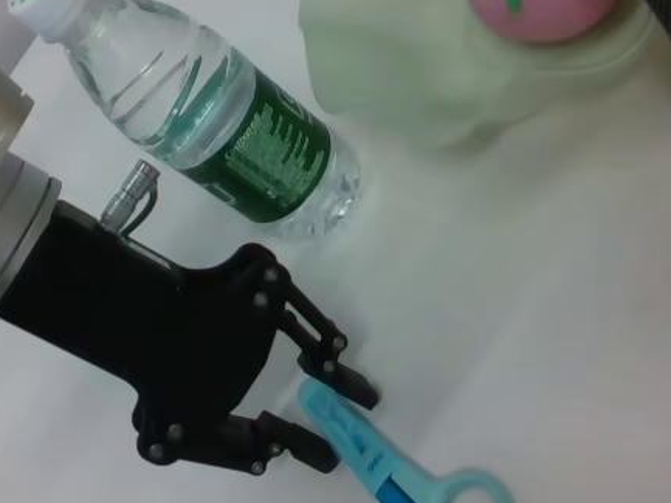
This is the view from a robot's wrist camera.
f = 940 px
For the log: distance between the pale green fruit plate at pixel x=412, y=71 and the bottle at pixel x=219, y=118 (inches)? A rough figure will do. Format: JSON
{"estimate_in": 4}
Compared with the spot at x=205, y=164, is the spot at x=118, y=424 closer to the camera? Format: JSON
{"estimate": false}
Tell which is farther away: the bottle at pixel x=219, y=118 or the spot at x=191, y=223. Format: JSON
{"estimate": "spot at x=191, y=223"}
What depth would a depth sensor at the camera report for the pale green fruit plate at pixel x=412, y=71 (inches)? A rough figure will do. Format: JSON
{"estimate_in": 17}
Could you figure out which of the spot at x=383, y=81 and the spot at x=16, y=44 is farther away? Format: JSON
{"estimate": "spot at x=16, y=44"}
which one closer to camera, the spot at x=59, y=437 or the spot at x=165, y=316? Format: JSON
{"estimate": "spot at x=165, y=316"}
The spot at x=16, y=44 to the spot at x=191, y=223, how far (inches)? A rough figure will do. Format: JSON
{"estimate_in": 16}
